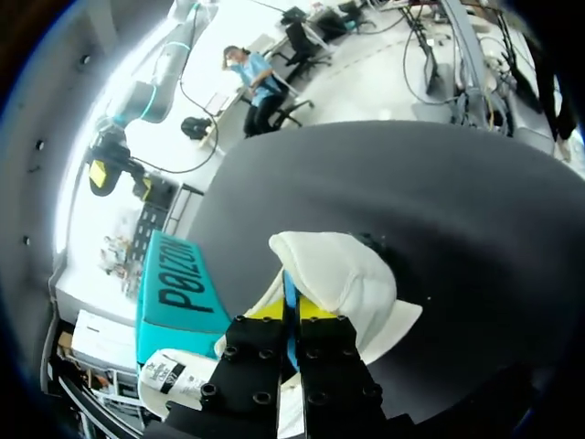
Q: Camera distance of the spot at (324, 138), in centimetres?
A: The spot at (324, 138) has a depth from the camera of 30.1 centimetres.
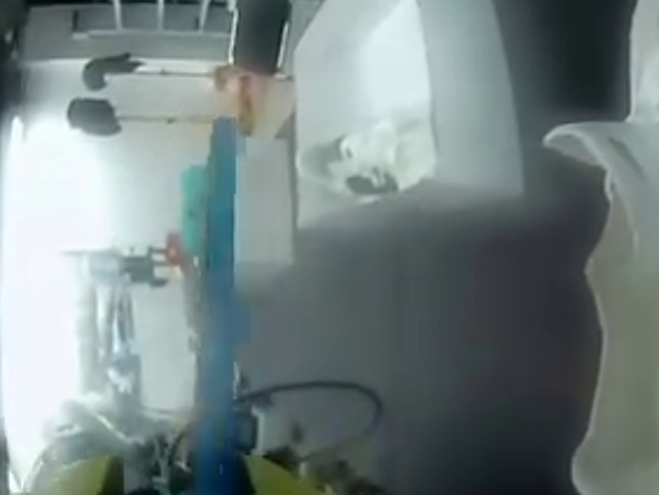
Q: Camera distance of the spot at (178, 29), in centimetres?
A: The spot at (178, 29) has a depth from the camera of 465.9 centimetres.
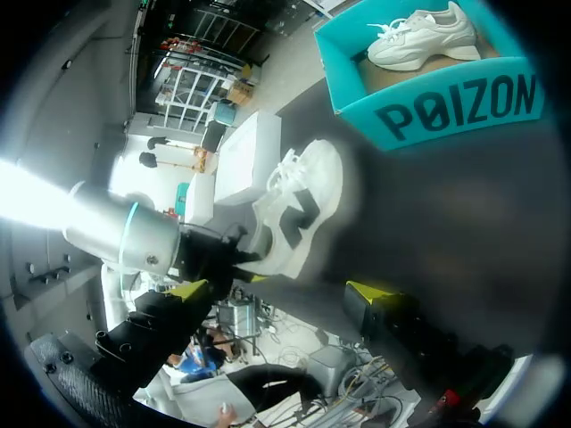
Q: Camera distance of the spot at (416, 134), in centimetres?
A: The spot at (416, 134) has a depth from the camera of 22.9 centimetres.
